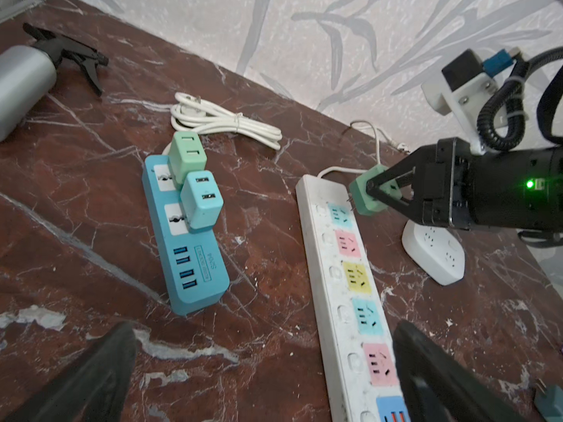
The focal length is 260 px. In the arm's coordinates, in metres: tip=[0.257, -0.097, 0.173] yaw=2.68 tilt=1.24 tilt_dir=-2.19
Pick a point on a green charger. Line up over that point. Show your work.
Green charger: at (187, 156)
Going straight down, the gripper lands at: (172, 396)
Error right in the picture ≈ -0.038 m (as if seen from straight overhead; perspective puts the point's pixel right of the landing spot)
Error up in the picture ≈ 0.168 m
Picture right, in the arm's axes = (cos(yaw), sin(yaw)) = (cos(2.68), sin(2.68)) = (-0.895, 0.445)
Picture up, in the arm's axes = (-sin(yaw), cos(yaw)) = (-0.445, -0.895)
Move = error right · picture right + error up · picture up = -0.038 · (-0.895, 0.445) + 0.168 · (-0.445, -0.895) = (-0.041, -0.167) m
New position = tip + move = (0.257, -0.097) + (-0.041, -0.167) = (0.216, -0.264) m
Distance to move = √((-0.041)² + (-0.167)²) = 0.172 m
Already lined up (within 0.02 m)? 0.172 ≥ 0.02, so no
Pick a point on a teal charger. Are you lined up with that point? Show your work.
Teal charger: at (202, 200)
Going straight down, the gripper lands at: (172, 396)
Error right in the picture ≈ -0.015 m (as if seen from straight overhead; perspective puts the point's pixel right of the landing spot)
Error up in the picture ≈ 0.124 m
Picture right, in the arm's axes = (cos(yaw), sin(yaw)) = (cos(2.68), sin(2.68)) = (-0.895, 0.445)
Picture up, in the arm's axes = (-sin(yaw), cos(yaw)) = (-0.445, -0.895)
Move = error right · picture right + error up · picture up = -0.015 · (-0.895, 0.445) + 0.124 · (-0.445, -0.895) = (-0.042, -0.118) m
New position = tip + move = (0.257, -0.097) + (-0.042, -0.118) = (0.215, -0.215) m
Distance to move = √((-0.042)² + (-0.118)²) = 0.125 m
Lined up (within 0.02 m)? 0.125 ≥ 0.02, so no
